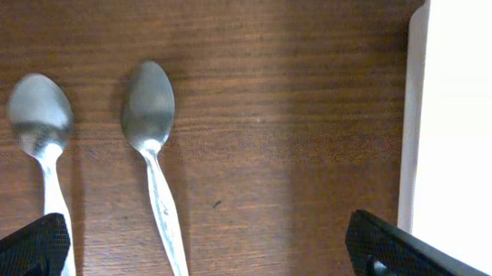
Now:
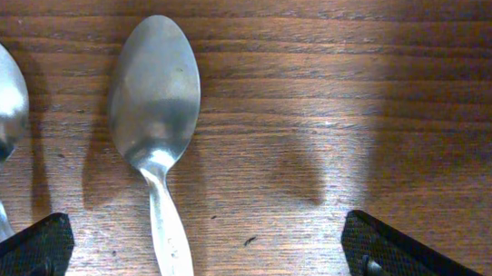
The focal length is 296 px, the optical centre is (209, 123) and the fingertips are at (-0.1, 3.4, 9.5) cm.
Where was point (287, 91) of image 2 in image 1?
[232, 101]
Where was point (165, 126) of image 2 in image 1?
[156, 126]
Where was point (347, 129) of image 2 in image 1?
[271, 123]
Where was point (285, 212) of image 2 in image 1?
[238, 182]
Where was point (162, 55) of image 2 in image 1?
[153, 84]
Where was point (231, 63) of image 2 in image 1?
[195, 86]
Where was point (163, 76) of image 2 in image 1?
[154, 96]
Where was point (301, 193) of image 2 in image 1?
[248, 168]
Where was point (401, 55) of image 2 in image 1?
[297, 76]
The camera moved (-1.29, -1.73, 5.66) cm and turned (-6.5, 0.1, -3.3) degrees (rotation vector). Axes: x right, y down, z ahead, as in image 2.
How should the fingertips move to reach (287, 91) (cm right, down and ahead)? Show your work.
In image 1: (232, 101)
Lens distortion: small
Corrected for the turn = (232, 101) rotated by (6.5, -0.1, 3.3) degrees = (234, 68)
Shift in x = 234 - 287 = -53 px
Pixels from centre = 234 - 209 = 25 px
Depth = (focal length · move right - pixels from centre · move ahead) / shift = (296 · (-1.29) - 25 · 5.66) / (-53) = (-381.84 - 141.5) / (-53) = -523.34 / (-53) = 9.9 cm
Right of the camera = (x - centre x) · depth / focal length = (287 - 209) · 9.9 / 296 = 2.6 cm
Down from the camera = (y - centre y) · depth / focal length = (91 - 123) · 9.9 / 296 = -1.1 cm
From the fingertips = (right, down, depth) - fingertips = (2.6, -1.1, 9.9) - (-0.1, 3.4, 9.5) = (2.7, -4.5, 0.4) cm
Between the fingers? no
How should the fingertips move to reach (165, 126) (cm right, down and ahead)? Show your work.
In image 1: (156, 126)
Lens distortion: small
Corrected for the turn = (156, 126) rotated by (6.5, -0.1, 3.3) degrees = (156, 89)
Shift in y = 89 - 126 = -37 px
Pixels from centre = 89 - 123 = -34 px
Depth = (focal length · move down - pixels from centre · move ahead) / shift = (296 · (-1.73) - (-34) · 5.66) / (-37) = (-512.08 - (-192.44)) / (-37) = -319.64 / (-37) = 8.6 cm
Right of the camera = (x - centre x) · depth / focal length = (165 - 209) · 8.6 / 296 = -1.3 cm
Down from the camera = (y - centre y) · depth / focal length = (126 - 123) · 8.6 / 296 = 0.1 cm
From the fingertips = (right, down, depth) - fingertips = (-1.3, 0.1, 8.6) - (-0.1, 3.4, 9.5) = (-1.2, -3.3, -0.9) cm
Between the fingers? no
